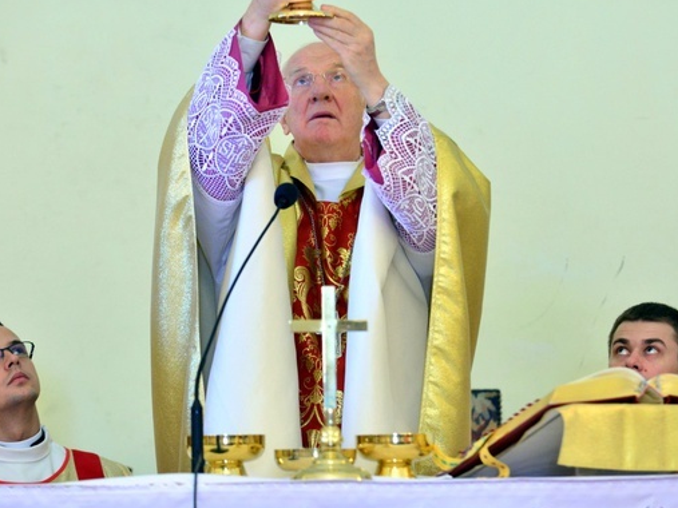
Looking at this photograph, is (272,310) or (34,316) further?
(34,316)

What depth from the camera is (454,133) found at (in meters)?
10.7

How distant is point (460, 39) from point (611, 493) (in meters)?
6.00

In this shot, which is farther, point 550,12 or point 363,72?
point 550,12

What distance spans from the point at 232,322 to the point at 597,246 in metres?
3.42

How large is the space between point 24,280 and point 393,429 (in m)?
3.31

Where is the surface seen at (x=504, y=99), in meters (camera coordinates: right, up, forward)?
(0.53, 0.50, 10.74)

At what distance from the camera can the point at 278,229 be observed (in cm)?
762

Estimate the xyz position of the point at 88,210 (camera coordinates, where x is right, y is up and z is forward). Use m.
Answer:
(-0.80, 0.14, 10.61)

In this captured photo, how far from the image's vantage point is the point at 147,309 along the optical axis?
34.7 feet

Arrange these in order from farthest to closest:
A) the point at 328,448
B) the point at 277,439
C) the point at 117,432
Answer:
the point at 117,432, the point at 277,439, the point at 328,448

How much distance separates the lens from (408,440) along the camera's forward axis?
5.41 m

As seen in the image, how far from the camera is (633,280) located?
1058 centimetres

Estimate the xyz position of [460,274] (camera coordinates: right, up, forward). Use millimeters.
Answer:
(276, -47, 7557)

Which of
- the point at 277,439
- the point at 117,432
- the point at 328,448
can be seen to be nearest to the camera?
the point at 328,448

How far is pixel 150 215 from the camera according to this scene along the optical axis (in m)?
10.7

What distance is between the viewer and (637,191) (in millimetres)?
10659

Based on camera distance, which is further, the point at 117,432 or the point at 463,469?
the point at 117,432

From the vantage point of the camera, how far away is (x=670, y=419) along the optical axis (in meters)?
5.32

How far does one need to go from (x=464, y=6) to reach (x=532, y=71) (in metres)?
0.31

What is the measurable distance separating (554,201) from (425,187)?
10.2 ft

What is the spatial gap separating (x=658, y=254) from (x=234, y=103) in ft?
11.1

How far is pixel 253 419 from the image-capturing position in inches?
285
